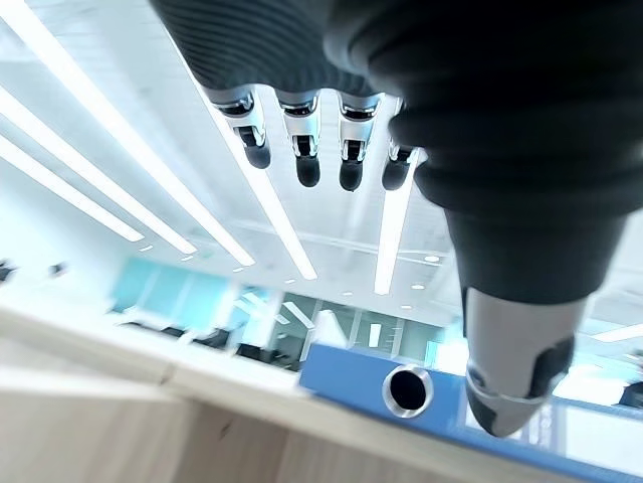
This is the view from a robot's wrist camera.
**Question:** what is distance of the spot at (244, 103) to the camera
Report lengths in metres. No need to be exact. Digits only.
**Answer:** 0.11

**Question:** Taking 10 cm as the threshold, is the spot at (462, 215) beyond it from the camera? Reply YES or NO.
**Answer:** NO.

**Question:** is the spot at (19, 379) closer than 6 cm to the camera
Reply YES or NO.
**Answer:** NO.

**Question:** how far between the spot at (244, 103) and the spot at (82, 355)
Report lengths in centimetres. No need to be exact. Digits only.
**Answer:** 25

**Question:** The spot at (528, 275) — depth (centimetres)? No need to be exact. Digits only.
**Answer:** 6

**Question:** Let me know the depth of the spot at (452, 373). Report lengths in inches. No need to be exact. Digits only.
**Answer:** 7

